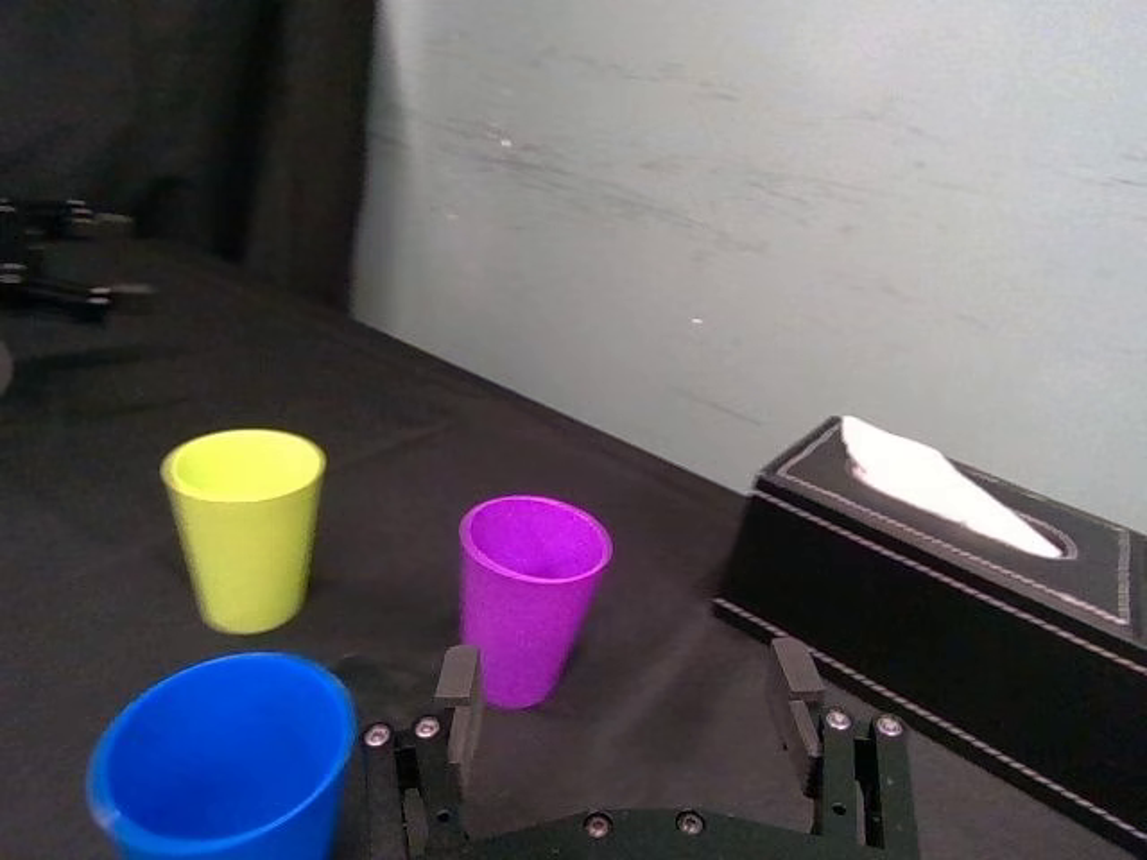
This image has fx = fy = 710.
Checking: how far is the purple cup at x=534, y=554 from my camera right now?
Options: 175 millimeters | 342 millimeters | 668 millimeters | 89 millimeters
Answer:
342 millimeters
Checking: how far is the blue cup at x=221, y=765 from my camera right now?
Options: 493 millimeters | 228 millimeters
Answer:
228 millimeters
Distance from the purple cup at x=534, y=554 to the blue cup at x=221, y=765?
Options: 157 millimeters | 291 millimeters
Answer:
157 millimeters
